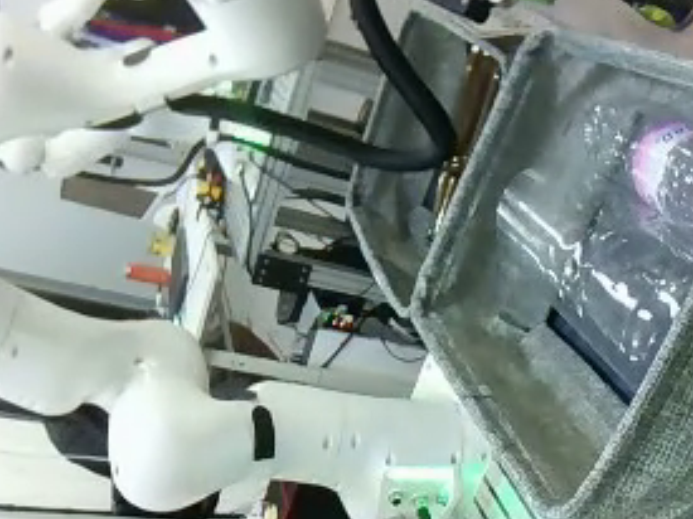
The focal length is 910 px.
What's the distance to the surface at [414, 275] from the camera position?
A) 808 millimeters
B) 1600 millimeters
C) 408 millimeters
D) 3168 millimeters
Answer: A
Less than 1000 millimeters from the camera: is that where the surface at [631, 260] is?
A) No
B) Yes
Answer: B
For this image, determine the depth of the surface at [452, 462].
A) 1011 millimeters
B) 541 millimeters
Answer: A
